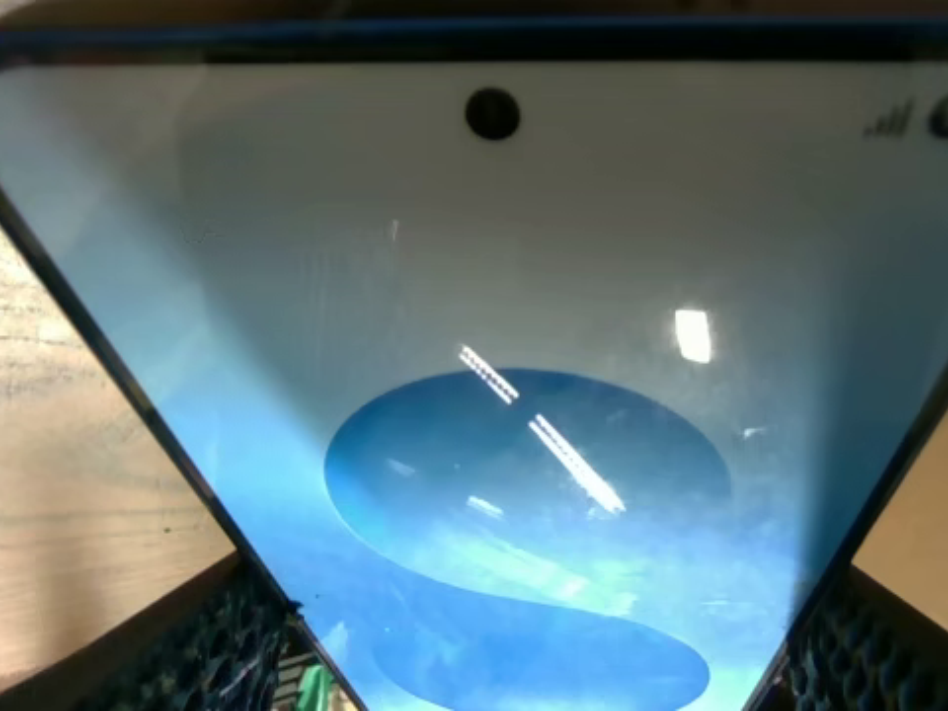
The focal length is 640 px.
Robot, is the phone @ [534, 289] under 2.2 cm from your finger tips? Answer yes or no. No.
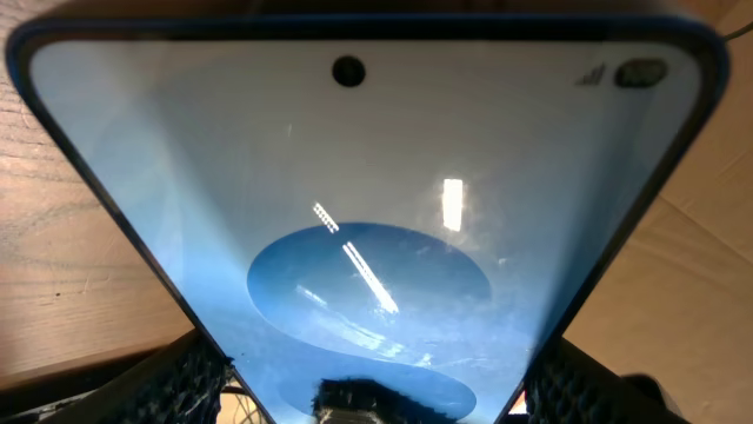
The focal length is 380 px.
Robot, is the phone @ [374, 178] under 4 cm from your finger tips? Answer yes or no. No.
